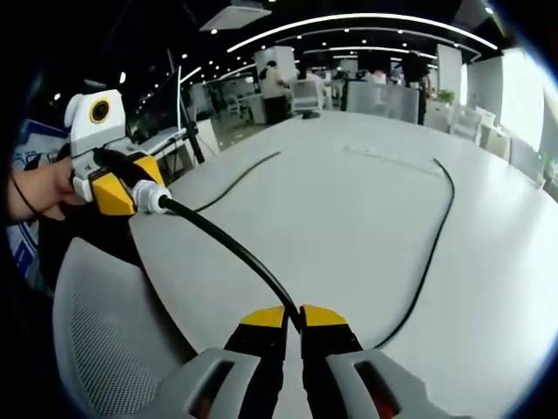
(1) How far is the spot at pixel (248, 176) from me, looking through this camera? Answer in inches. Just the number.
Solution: 18.5
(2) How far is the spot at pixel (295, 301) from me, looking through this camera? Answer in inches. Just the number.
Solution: 8.2
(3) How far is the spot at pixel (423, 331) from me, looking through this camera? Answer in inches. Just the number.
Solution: 5.5
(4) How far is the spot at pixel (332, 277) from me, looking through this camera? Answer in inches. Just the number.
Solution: 8.9
